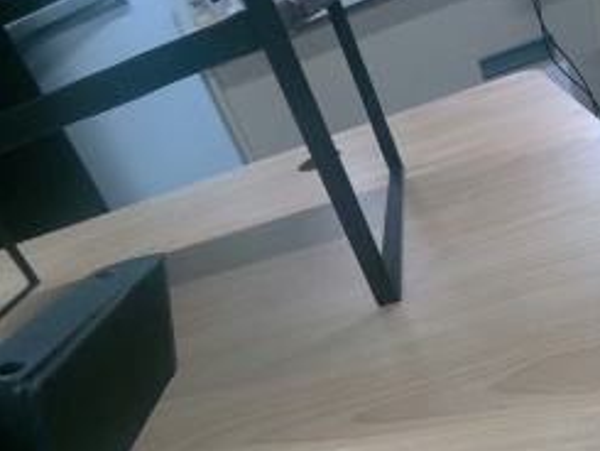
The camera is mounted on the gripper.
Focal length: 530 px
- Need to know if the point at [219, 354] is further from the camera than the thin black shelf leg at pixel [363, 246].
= yes
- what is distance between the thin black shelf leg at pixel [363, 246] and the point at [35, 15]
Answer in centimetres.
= 182.3
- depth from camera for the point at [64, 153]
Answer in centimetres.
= 178.6
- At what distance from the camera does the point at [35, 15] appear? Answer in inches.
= 68.3
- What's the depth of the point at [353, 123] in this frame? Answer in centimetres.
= 174.0
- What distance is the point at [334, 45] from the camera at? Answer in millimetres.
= 1646
